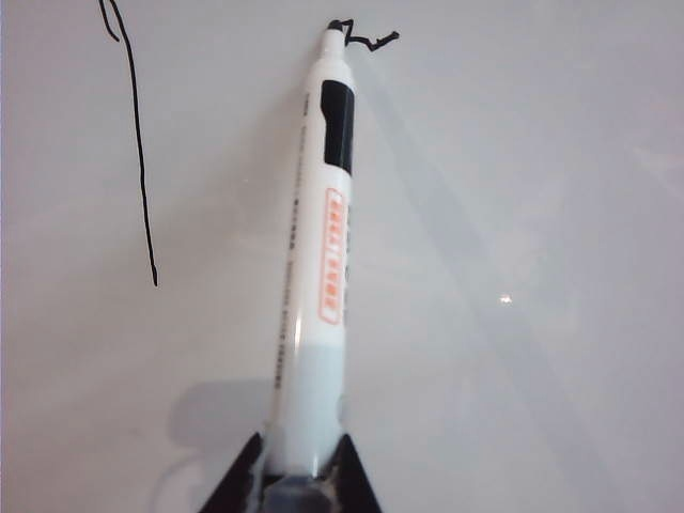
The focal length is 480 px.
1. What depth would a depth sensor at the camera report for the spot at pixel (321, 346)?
9.8 cm
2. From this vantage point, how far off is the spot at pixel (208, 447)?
25.5 cm
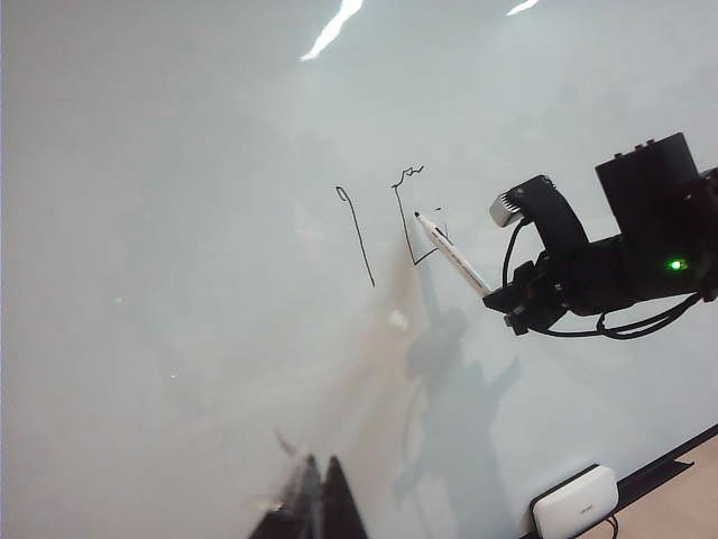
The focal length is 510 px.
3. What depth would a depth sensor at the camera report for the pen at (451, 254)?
54.8 cm
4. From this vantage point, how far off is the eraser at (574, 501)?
67.2 cm
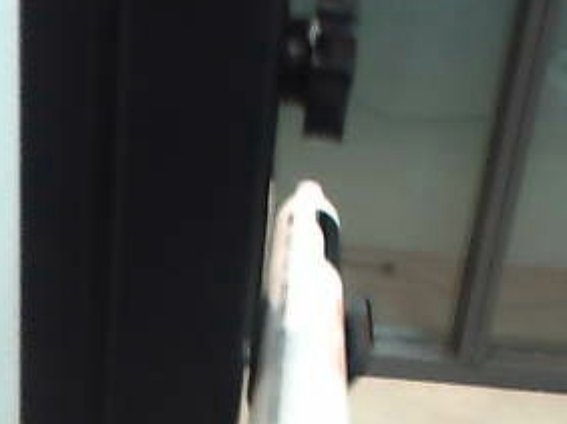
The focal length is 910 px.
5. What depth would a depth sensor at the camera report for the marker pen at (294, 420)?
12.2 cm
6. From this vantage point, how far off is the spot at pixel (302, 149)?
162.3 cm
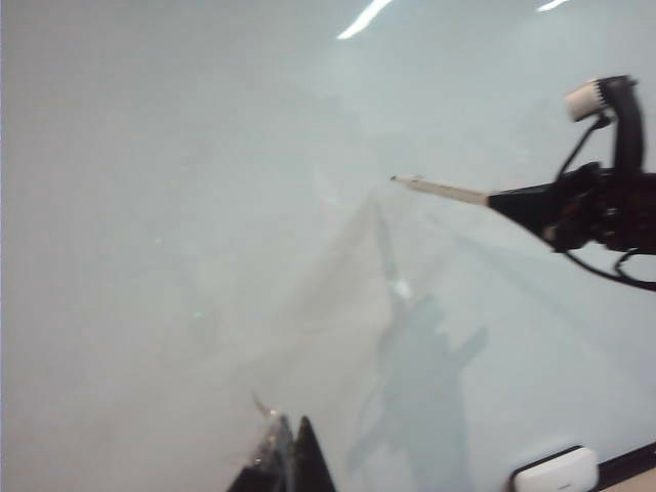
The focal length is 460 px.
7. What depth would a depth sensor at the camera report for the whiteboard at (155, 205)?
48.1 cm
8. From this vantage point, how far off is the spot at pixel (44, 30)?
43.3 cm
